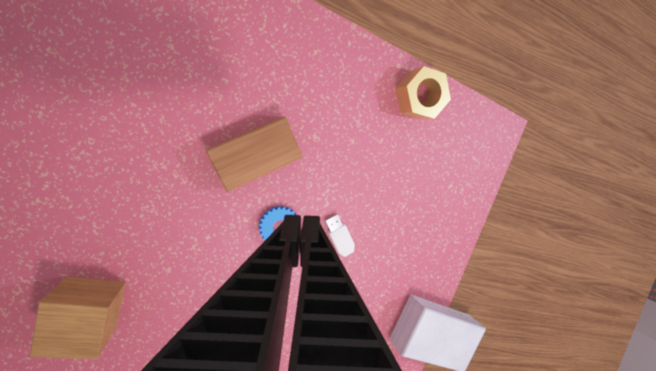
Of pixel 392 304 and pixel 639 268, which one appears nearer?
pixel 392 304

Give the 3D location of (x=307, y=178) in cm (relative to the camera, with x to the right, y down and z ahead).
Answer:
(-1.8, -0.6, 27.7)

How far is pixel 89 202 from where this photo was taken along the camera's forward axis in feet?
0.765

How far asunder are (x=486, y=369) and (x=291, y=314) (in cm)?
26.0

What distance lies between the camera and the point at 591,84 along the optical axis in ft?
1.148

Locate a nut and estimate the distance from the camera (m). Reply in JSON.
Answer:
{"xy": [433, 89], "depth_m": 0.285}

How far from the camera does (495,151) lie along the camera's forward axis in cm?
32.8

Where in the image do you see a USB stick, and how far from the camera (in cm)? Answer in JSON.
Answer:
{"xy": [339, 236], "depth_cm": 28.7}

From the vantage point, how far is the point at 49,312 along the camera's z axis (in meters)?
0.204

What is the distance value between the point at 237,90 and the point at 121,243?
14.7 cm

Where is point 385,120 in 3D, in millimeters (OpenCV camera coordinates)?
(52, -59, 288)

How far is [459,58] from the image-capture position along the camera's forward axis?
11.77 inches

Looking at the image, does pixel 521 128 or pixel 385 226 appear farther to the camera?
pixel 521 128

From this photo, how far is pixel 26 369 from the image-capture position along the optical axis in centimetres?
24.1

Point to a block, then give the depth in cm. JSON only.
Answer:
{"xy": [254, 153], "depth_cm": 24.0}

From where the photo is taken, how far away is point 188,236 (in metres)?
0.257

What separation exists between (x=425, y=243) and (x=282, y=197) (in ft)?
0.508

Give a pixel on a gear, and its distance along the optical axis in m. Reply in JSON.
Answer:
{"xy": [272, 219], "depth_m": 0.267}

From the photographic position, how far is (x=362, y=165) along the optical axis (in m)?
0.289

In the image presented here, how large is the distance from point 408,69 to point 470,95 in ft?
0.234

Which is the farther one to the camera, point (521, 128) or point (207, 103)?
point (521, 128)
